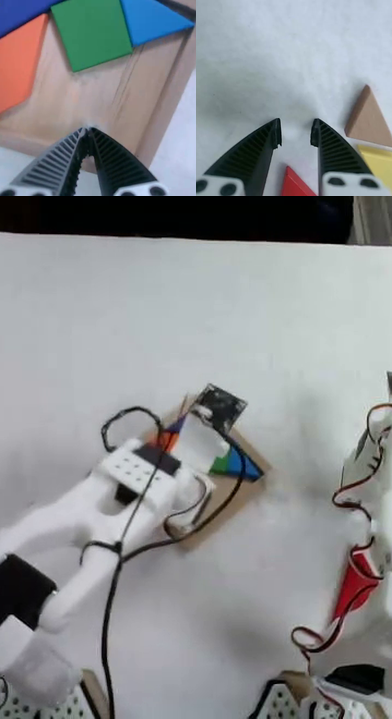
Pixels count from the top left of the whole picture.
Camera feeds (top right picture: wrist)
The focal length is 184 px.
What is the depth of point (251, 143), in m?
0.100
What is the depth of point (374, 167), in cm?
12.5
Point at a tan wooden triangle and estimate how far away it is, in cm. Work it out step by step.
Position in the image: (369, 118)
Edge pixels: (345, 132), (382, 115)
Size in the image = sqrt((382 - 345)^2 + (132 - 115)^2) = 41 px
Actual size: about 2.4 cm
Depth = focal length * actual size / size in the image = 184 * 2.4 / 41 = 10.8 cm
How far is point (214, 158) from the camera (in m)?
0.141
